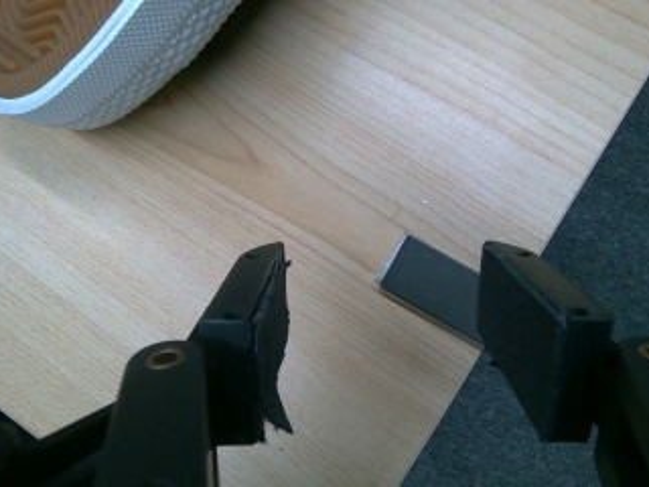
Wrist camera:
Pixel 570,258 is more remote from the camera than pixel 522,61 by 0.61 metres.
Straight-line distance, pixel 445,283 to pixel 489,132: 0.06 metres.
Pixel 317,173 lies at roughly 0.16 metres from the camera.
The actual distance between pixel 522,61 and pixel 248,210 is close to 0.11 metres.
